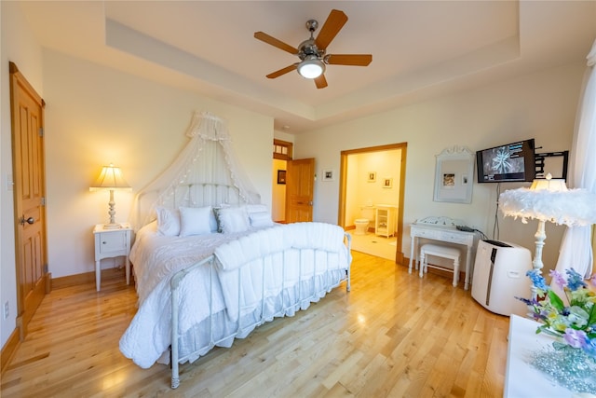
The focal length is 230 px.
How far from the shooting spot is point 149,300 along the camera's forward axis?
1.46 metres

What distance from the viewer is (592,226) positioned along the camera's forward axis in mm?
2049

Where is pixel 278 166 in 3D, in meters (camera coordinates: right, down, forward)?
(-0.61, -1.05, 7.30)

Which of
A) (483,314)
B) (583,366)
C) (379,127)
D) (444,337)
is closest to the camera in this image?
(583,366)

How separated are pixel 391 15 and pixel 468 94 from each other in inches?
74.1

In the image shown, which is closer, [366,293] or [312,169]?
[366,293]

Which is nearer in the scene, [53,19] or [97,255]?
[53,19]

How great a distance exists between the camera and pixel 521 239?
9.45 feet

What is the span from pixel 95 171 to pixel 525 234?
548 cm

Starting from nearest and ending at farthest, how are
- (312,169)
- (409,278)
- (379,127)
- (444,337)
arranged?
(444,337), (409,278), (379,127), (312,169)

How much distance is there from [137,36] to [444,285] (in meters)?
4.99

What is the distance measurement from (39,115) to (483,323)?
5.18 meters

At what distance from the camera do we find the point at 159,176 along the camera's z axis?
3.25m

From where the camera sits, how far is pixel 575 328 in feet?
2.90

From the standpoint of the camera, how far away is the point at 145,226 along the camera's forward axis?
303cm

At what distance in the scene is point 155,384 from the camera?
1.50 m

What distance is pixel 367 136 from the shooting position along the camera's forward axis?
445 centimetres

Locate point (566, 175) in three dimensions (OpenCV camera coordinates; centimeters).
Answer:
(294, -25, 248)

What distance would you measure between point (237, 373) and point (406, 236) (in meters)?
3.42

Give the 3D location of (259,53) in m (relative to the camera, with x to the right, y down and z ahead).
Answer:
(-0.49, -1.85, 2.89)

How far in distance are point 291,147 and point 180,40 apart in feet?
11.6

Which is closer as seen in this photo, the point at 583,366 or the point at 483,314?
the point at 583,366

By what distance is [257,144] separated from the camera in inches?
173
